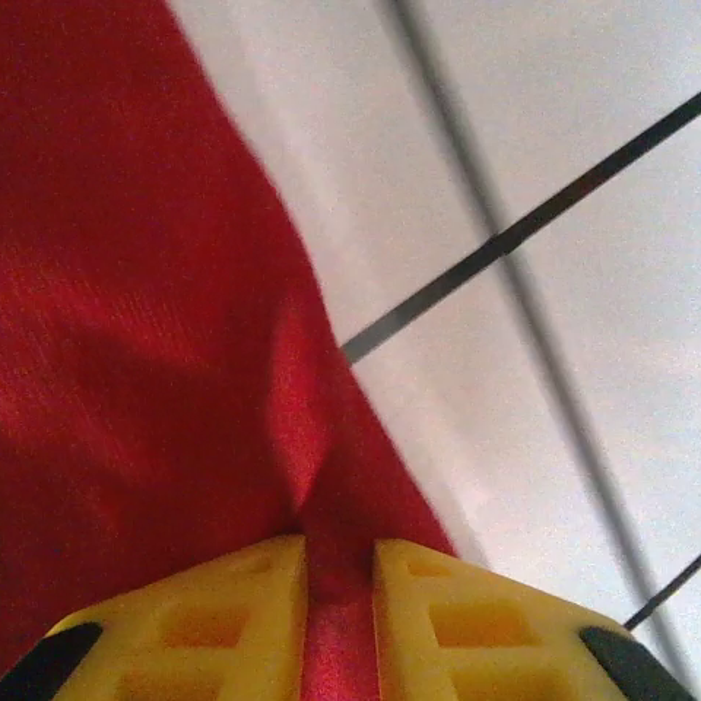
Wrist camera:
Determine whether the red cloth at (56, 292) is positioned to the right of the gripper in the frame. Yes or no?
No.

